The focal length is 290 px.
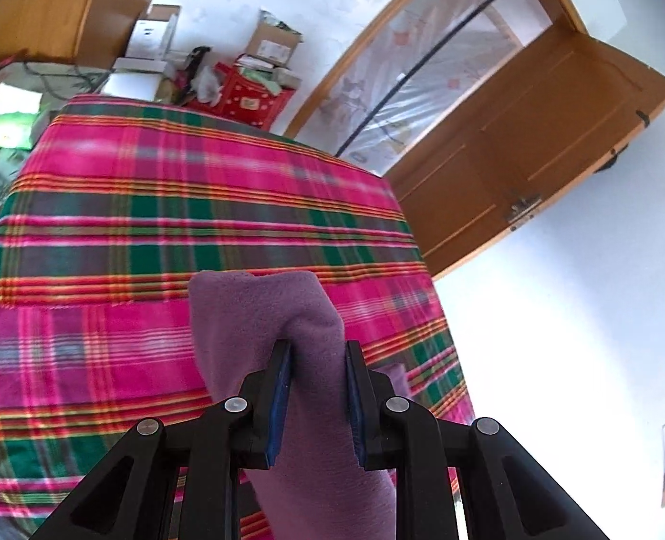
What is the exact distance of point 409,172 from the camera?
179.4cm

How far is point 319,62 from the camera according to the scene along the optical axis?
3.687 ft

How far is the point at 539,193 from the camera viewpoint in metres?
0.93

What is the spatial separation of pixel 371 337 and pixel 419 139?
179.2 cm

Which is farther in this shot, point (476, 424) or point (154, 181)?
point (154, 181)

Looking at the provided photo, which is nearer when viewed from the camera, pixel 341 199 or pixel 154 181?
pixel 154 181

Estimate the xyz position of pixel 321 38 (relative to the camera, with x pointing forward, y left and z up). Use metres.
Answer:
(1.021, 0.037, 1.033)

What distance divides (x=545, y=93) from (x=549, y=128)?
268 millimetres

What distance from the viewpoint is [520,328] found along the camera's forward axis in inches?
46.85

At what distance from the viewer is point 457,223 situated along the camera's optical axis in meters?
1.29

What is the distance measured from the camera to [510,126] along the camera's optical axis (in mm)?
1153

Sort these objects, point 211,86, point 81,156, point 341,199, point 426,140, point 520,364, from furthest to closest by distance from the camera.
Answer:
1. point 426,140
2. point 520,364
3. point 211,86
4. point 341,199
5. point 81,156

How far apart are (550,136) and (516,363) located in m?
1.06

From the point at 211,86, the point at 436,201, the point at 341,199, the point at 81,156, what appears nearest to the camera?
the point at 81,156

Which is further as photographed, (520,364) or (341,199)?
(520,364)

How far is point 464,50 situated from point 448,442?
6.373 feet

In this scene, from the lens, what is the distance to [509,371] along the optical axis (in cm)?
120.1

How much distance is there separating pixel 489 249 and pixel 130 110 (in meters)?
1.55

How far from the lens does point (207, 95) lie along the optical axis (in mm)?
1027

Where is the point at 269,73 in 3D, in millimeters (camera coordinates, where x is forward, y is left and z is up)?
(990, 246, 801)

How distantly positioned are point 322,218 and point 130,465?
0.48 m

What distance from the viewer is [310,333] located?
0.399ft

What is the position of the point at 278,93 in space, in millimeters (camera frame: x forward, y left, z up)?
(988, 201, 685)
